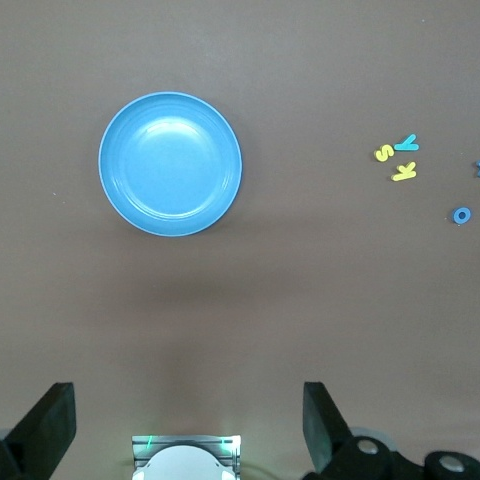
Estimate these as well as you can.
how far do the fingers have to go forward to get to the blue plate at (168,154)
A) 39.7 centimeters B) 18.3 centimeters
A) 39.7 centimeters
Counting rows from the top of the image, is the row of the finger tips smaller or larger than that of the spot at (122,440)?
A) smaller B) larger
A) smaller
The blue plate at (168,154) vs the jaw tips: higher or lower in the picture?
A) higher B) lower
A) higher
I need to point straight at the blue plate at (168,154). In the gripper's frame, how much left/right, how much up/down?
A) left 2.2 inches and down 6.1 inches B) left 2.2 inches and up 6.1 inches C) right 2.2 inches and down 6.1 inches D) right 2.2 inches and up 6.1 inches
B) left 2.2 inches and up 6.1 inches
